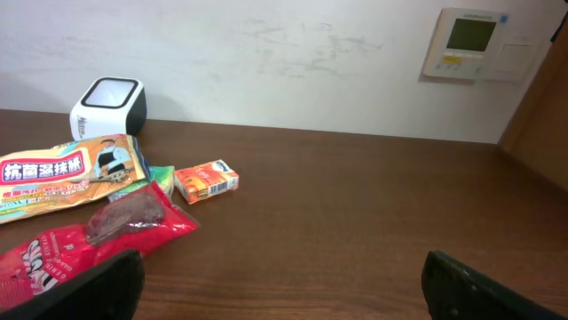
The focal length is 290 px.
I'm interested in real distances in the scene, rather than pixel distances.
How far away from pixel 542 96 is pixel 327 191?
22.27 inches

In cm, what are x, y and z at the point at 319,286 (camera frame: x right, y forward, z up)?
(3.9, 28.9, -12.8)

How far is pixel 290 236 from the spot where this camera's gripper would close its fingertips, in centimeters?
26.0

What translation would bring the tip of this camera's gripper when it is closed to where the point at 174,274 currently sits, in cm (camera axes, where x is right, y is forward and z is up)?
(-10.6, 18.9, -7.9)

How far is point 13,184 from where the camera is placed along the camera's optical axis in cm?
33.1

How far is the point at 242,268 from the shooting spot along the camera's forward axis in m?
0.30

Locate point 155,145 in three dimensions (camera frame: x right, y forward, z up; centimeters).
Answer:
(-22.6, 51.6, 2.4)

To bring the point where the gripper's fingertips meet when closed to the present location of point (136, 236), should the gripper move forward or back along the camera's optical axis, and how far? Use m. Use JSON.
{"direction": "forward", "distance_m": 0.182}

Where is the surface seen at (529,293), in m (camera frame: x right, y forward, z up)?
(0.268, 0.309, -0.146)

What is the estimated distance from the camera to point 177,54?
56.0 centimetres

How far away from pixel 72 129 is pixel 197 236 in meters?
0.32

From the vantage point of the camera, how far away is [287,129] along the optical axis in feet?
2.11

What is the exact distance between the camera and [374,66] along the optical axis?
23.53 inches

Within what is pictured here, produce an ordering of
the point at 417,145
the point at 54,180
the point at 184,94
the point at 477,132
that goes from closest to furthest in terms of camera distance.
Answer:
the point at 54,180
the point at 184,94
the point at 417,145
the point at 477,132

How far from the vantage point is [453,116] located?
0.67 m

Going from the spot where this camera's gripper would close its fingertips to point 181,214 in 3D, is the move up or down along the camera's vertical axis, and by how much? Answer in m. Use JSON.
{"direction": "down", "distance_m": 0.024}

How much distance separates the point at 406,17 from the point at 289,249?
50.0 centimetres

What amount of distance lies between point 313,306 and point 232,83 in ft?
1.50

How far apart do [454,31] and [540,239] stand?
1.343ft

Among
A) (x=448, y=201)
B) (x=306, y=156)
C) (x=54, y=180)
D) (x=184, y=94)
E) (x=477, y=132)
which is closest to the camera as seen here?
(x=54, y=180)

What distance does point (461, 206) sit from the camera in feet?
1.46

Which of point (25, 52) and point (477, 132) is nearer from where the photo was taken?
point (25, 52)

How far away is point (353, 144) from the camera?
611 mm

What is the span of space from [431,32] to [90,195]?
65.1 centimetres

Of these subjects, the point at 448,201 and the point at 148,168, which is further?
the point at 448,201

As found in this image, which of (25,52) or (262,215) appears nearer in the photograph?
(262,215)

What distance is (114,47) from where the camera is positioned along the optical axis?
1.795 ft
